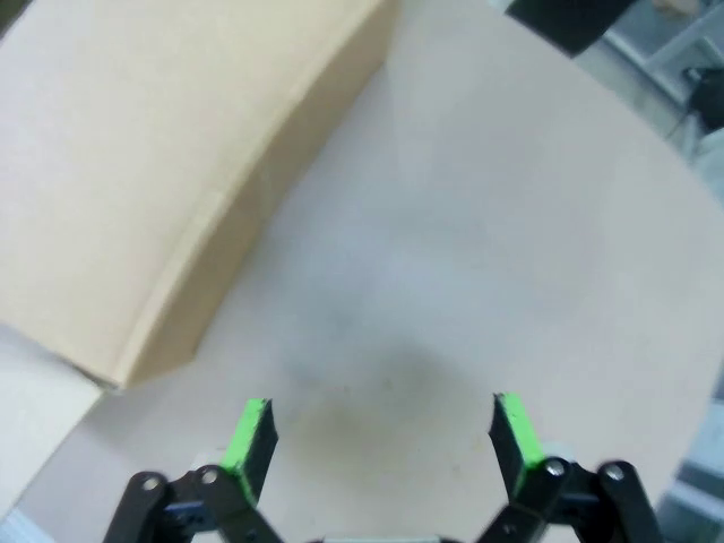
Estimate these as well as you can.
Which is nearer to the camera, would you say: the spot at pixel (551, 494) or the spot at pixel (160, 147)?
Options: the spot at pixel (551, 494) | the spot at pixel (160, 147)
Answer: the spot at pixel (551, 494)
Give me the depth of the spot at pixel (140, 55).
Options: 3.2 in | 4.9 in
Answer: 4.9 in
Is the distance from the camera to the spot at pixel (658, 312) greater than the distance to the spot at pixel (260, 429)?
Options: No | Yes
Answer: Yes
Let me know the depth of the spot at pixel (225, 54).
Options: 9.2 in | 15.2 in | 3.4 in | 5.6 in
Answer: 5.6 in
